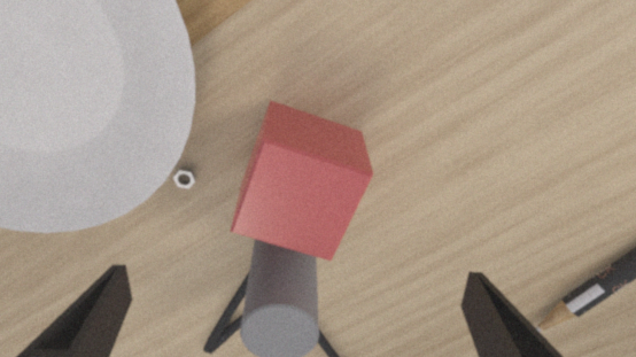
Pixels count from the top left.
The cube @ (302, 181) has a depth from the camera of 19 cm.
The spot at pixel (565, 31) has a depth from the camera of 22 cm.
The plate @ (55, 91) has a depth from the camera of 22 cm.
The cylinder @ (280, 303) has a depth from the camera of 20 cm.
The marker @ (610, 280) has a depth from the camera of 27 cm.
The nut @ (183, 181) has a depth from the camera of 24 cm.
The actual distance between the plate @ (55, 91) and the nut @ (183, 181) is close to 7 cm.
